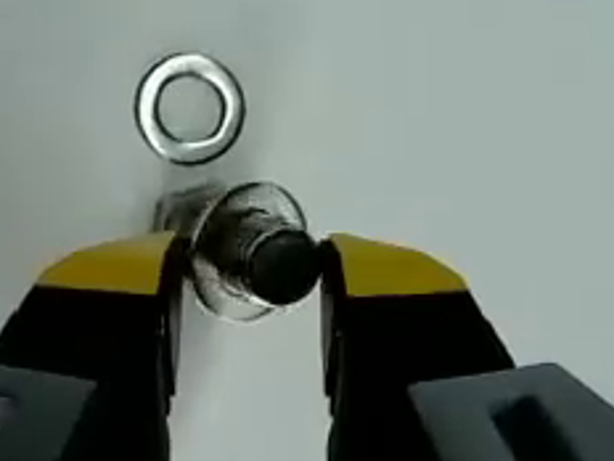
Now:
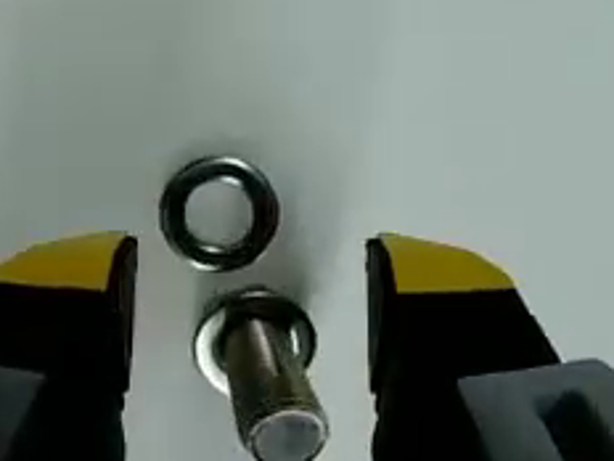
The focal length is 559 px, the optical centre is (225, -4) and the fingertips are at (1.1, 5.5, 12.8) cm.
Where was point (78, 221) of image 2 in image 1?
[45, 138]
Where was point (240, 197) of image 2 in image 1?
[212, 95]
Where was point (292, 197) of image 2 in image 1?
[252, 111]
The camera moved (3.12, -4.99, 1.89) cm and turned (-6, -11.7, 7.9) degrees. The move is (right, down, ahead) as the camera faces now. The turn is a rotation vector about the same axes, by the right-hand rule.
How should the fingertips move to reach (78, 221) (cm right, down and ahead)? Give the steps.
In image 1: (45, 138)
Lens distortion: too large to triangulate
Depth by eye ≈ 16.0 cm
Right of the camera ≈ -4.6 cm
Down from the camera ≈ 7.0 cm
From the fingertips = (right, down, depth) − fingertips = (-4.6, 7.0, 16.0) − (1.1, 5.5, 12.8) = (-5.7, 1.5, 3.2) cm
Between the fingers? no
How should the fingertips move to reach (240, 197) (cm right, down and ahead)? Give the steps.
In image 1: (212, 95)
Lens distortion: small
Without the rotation = (212, 95) rotated by (6, 11.7, -7.9) degrees = (336, 30)
Disparity in y = 30 − 197 = -167 px
Pixels from centre = 30 − (-4) = 34 px
Depth = (focal length × move down − pixels from centre × move ahead) ÷ disparity = (559 × (-4.99) − 34 × 1.89) ÷ (-167) = (-2789.41 − 64.26) ÷ (-167) = -2853.67 ÷ (-167) = 17.1 cm
Right of the camera ≈ 0.5 cm
Down from the camera ≈ 6.4 cm
From the fingertips = (right, down, depth) − fingertips = (0.5, 6.4, 17.1) − (1.1, 5.5, 12.8) = (-0.6, 0.9, 4.3) cm
Between the fingers? no
